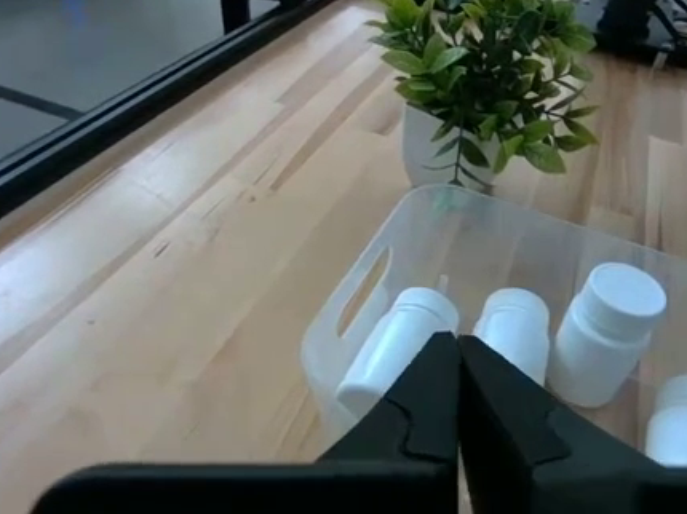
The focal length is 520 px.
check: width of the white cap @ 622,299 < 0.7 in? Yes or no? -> no
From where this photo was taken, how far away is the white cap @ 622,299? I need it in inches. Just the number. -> 9.4
